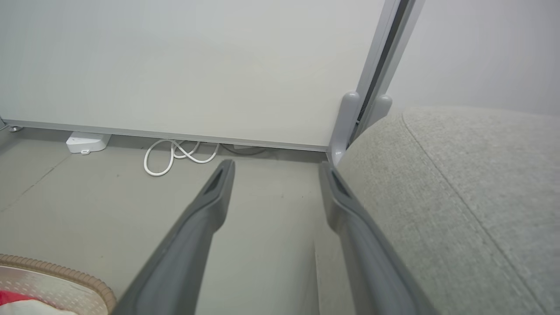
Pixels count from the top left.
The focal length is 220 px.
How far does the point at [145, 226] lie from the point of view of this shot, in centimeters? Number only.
45
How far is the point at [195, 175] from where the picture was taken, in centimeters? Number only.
58
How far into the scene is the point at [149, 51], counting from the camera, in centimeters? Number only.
45
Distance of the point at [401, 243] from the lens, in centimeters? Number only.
14
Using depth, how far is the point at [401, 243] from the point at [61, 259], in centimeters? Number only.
56
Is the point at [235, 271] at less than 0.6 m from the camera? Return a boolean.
True
